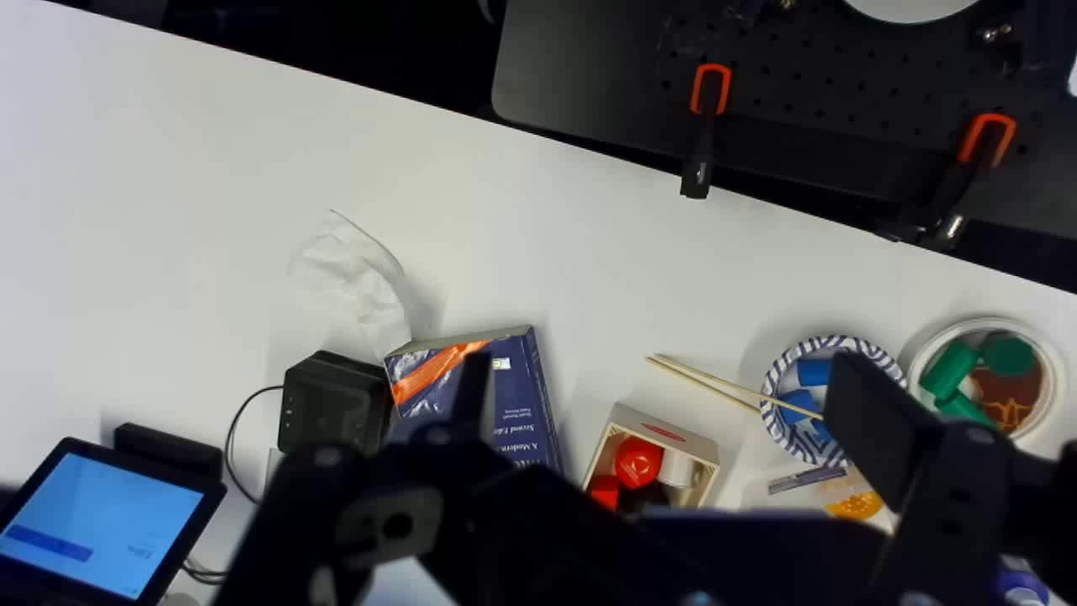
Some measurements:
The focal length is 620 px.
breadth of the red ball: 5 cm
